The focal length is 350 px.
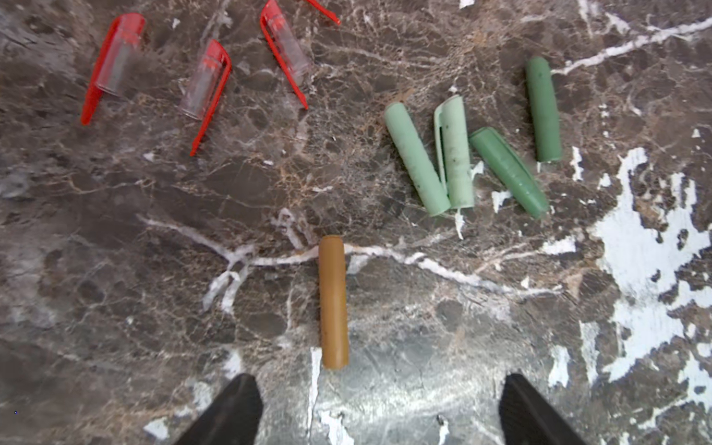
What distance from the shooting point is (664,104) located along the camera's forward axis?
0.224 m

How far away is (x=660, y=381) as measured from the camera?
227 millimetres

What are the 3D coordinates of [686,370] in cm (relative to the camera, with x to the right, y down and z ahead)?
(22.4, 9.3, 23.1)

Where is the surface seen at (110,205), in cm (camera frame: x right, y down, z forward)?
(-11.1, -0.8, 16.7)

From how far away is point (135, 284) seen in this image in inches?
6.69

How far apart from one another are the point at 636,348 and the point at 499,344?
0.101 meters

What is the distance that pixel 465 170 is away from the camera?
185 millimetres

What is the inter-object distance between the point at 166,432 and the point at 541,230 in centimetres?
21.9

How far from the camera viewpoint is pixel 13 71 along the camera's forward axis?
15.8 cm

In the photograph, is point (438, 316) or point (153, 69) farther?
point (438, 316)

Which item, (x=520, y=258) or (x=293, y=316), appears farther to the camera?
(x=520, y=258)

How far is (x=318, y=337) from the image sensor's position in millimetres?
186

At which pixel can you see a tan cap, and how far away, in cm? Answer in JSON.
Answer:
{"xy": [333, 302], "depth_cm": 17.1}

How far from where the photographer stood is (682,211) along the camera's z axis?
0.228 metres

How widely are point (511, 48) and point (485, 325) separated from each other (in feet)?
0.513

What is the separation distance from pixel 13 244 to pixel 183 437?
0.143m

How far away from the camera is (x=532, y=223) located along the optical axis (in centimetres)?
20.7
